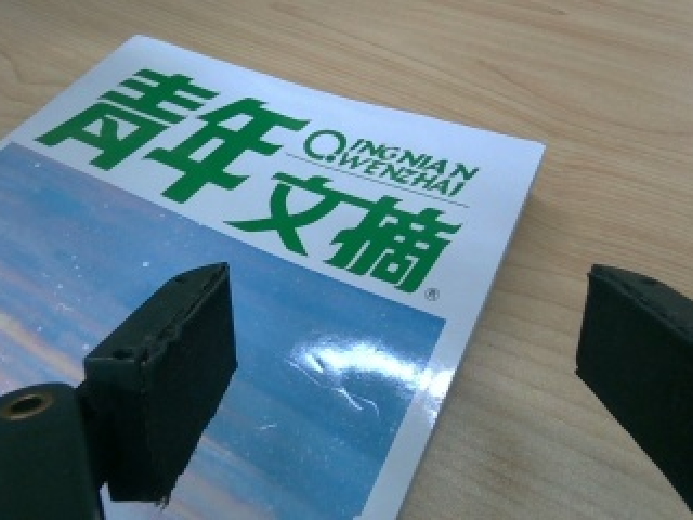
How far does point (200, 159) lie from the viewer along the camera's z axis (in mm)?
168

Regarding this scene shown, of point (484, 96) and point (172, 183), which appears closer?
point (172, 183)

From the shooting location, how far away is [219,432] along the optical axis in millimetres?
117

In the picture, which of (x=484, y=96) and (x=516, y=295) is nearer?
(x=516, y=295)

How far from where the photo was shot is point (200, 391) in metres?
0.079

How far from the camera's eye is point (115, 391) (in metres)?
0.064

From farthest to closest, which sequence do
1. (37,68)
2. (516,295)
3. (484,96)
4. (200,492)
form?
1. (37,68)
2. (484,96)
3. (516,295)
4. (200,492)

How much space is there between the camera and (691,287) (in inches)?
5.90

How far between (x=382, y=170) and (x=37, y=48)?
20.0 cm

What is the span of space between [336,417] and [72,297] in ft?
0.285

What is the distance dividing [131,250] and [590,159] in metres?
0.171

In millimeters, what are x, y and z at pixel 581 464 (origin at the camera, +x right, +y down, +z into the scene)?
(64, 55, 124)

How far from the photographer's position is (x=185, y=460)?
7.5 centimetres

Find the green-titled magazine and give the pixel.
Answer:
[232, 269]

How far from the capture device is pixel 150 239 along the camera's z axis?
15.1 centimetres

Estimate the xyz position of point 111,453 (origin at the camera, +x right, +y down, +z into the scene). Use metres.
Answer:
(-0.033, 0.027, 0.066)

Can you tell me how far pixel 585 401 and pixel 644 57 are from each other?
17.3cm

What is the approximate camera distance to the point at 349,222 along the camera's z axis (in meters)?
0.148
